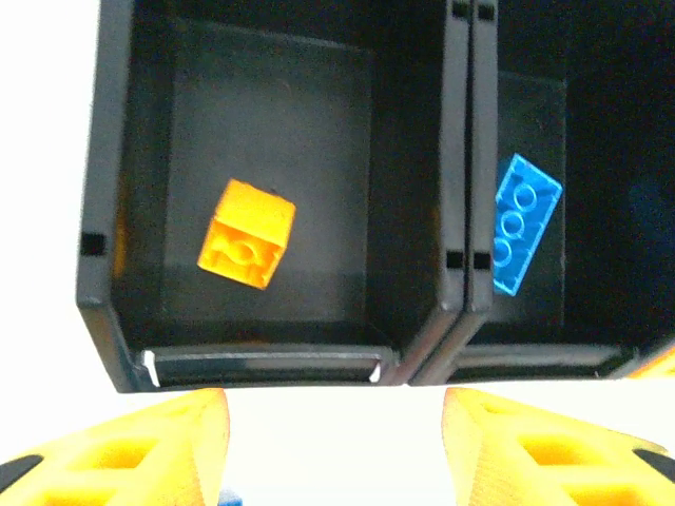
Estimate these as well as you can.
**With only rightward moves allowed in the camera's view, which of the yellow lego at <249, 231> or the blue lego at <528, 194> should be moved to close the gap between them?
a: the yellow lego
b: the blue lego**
a

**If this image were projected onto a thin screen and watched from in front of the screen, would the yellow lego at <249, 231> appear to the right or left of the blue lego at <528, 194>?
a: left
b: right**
a

